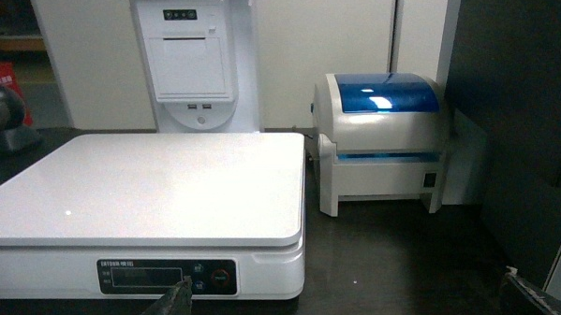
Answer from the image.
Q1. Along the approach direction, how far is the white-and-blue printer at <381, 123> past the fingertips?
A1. Approximately 0.390 meters.

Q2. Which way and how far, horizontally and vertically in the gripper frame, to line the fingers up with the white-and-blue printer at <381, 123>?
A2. It's 0.081 meters right and 0.079 meters down.

